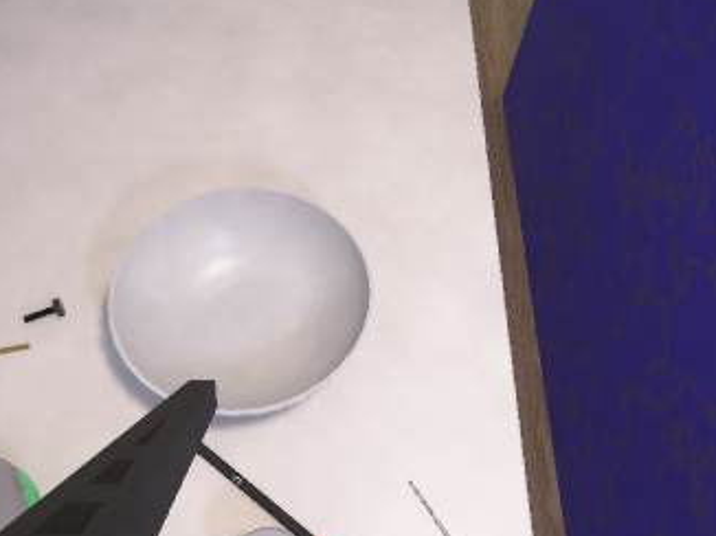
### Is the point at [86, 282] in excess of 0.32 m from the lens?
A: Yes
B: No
A

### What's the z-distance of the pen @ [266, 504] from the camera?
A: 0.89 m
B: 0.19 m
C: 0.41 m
C

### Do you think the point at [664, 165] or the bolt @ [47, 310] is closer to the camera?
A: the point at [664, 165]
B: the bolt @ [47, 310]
B

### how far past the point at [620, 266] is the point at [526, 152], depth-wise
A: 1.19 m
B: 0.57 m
B

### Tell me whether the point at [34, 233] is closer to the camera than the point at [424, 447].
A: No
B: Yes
A

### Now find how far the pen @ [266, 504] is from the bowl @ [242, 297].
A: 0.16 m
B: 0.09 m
A

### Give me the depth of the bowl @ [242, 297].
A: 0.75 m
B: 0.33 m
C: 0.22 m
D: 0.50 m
D

